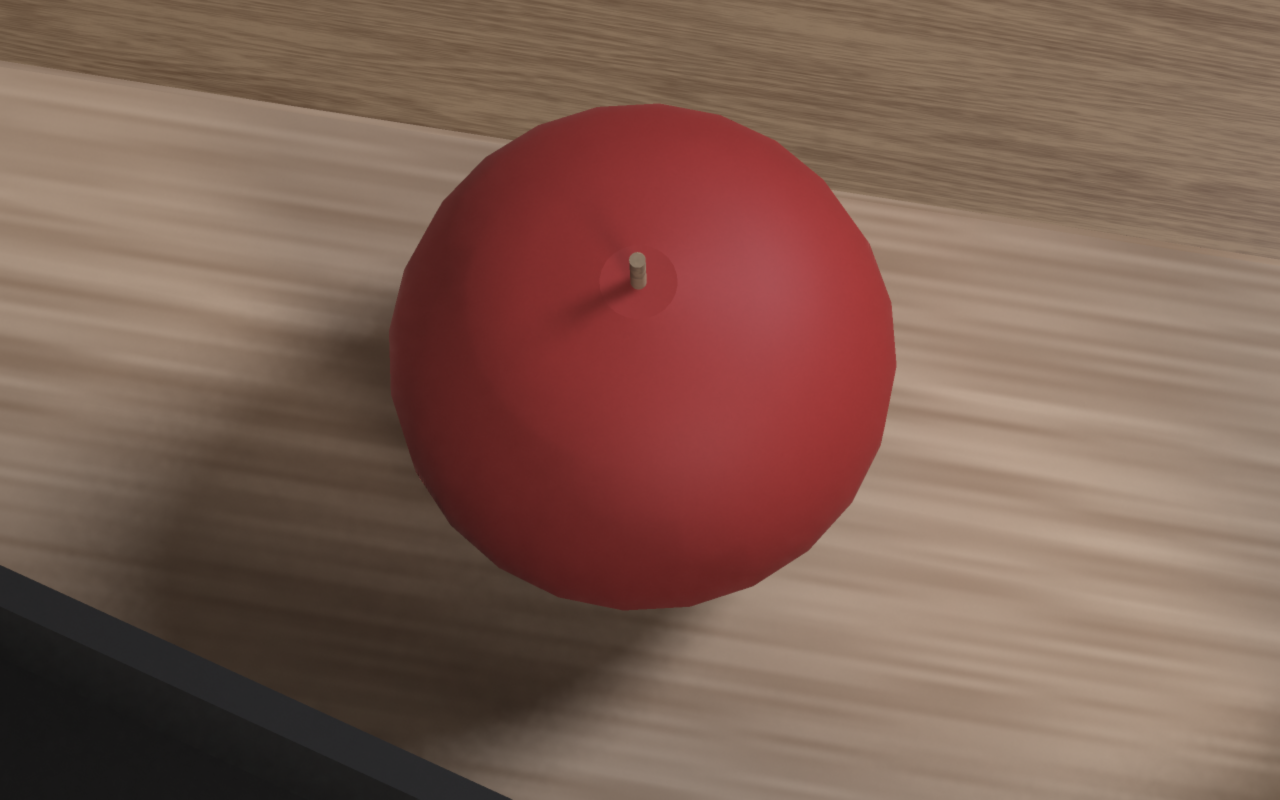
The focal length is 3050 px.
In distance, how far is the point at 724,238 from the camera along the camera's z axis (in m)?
0.476

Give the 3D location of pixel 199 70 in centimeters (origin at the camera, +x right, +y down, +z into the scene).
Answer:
(-18.3, -13.7, 126.3)

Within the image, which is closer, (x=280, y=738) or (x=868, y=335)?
(x=280, y=738)

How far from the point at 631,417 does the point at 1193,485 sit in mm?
123

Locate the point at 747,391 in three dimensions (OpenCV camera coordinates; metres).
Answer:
(0.017, -0.001, 0.472)

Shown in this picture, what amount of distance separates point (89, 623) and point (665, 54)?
826 millimetres

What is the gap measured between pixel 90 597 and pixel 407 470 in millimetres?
60

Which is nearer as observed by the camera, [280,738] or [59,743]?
[280,738]

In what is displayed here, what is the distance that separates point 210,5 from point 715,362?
0.839m

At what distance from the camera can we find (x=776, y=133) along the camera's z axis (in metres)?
1.251

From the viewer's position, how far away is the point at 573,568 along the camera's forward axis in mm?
487

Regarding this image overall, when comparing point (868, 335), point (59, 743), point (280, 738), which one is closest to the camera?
point (280, 738)

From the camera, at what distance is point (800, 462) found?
480 millimetres

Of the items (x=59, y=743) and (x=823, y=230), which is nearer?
(x=823, y=230)

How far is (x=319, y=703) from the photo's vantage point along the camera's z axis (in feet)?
1.748

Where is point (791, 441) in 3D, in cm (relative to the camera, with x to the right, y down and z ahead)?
(2.4, 0.7, 47.8)

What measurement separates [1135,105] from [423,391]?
0.810 m

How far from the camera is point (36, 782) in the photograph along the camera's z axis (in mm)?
527

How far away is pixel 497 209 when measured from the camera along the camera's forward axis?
19.04 inches

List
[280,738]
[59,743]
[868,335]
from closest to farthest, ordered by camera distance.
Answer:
[280,738] → [868,335] → [59,743]

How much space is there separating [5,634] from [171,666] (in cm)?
4.9

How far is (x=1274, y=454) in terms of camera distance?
0.543 meters

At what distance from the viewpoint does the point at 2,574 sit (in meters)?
0.463
